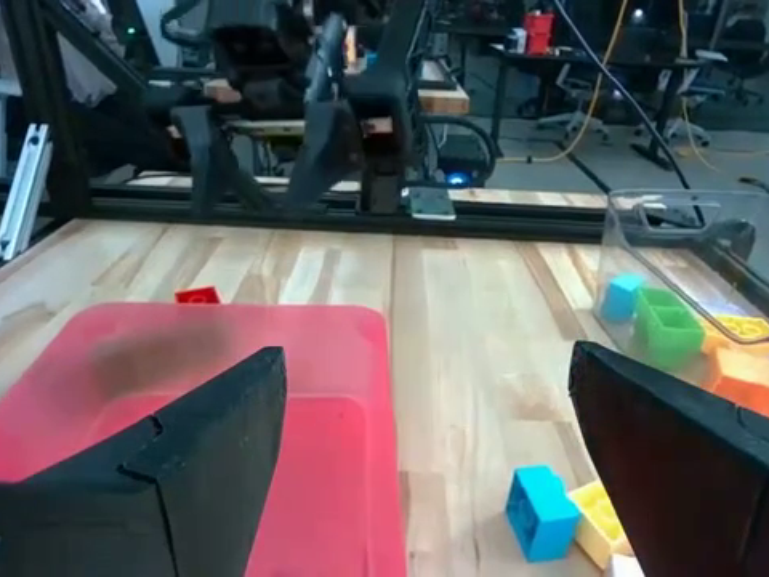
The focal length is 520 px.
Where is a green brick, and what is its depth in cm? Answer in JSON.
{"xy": [668, 329], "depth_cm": 36.4}
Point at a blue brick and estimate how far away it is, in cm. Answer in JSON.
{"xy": [543, 515], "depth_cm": 24.5}
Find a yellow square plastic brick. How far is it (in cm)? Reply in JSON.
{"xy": [601, 537], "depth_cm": 24.7}
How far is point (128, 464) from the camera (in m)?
0.061
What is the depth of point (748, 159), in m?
3.917
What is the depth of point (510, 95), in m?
4.211
